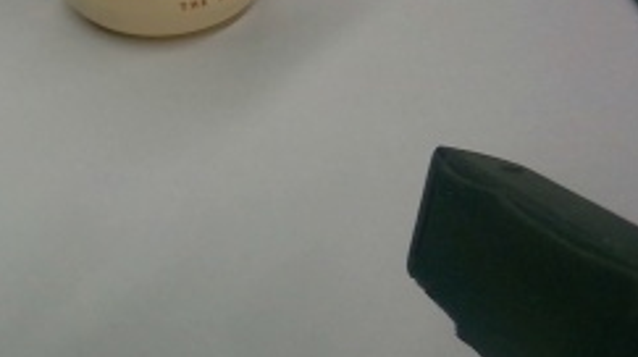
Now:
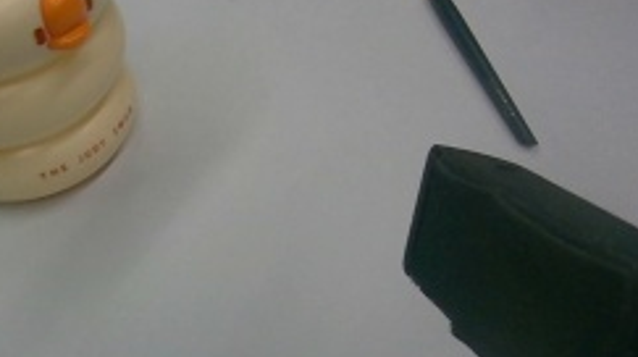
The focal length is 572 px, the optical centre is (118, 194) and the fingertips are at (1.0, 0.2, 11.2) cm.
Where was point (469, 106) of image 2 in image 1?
[609, 5]
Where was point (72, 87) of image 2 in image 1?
out of view
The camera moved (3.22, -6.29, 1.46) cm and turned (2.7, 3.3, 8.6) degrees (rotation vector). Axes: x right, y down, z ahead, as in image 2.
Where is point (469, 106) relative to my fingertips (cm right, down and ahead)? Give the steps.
Same point in image 1: (609, 5)
Lens distortion: small
Corrected for the turn = (609, 5) rotated by (-2.7, -3.3, -8.6) degrees = (518, -22)
Parallax in y = -22 - 106 = -128 px
Pixels from centre = -22 - 194 = -216 px
Depth = (focal length × move down - pixels from centre × move ahead) / parallax = (572 × (-6.29) - (-216) × 1.46) / (-128) = (-3597.88 - (-315.36)) / (-128) = -3282.52 / (-128) = 25.6 cm
Right of the camera ≈ 15.9 cm
Down from the camera ≈ -4.0 cm
Offset = (right, down, depth) - fingertips = (15.9, -4.0, 25.6) - (1.0, 0.2, 11.2) = (14.9, -4.2, 14.4) cm
Is that point where the fingertips would close? no
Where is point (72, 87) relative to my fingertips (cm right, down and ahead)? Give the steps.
Same point in image 1: out of view, so can't triangulate
Depth ≈ 21.2 cm
Right of the camera = (x - centre x) × depth / focal length = (72 - 118) × 21.2 / 572 = -1.7 cm
Down from the camera = (y - centre y) × depth / focal length = (87 - 194) × 21.2 / 572 = -4.0 cm
Offset = (right, down, depth) - fingertips = (-1.7, -4.0, 21.2) - (1.0, 0.2, 11.2) = (-2.7, -4.2, 10.0) cm
Is that point where the fingertips would close? no
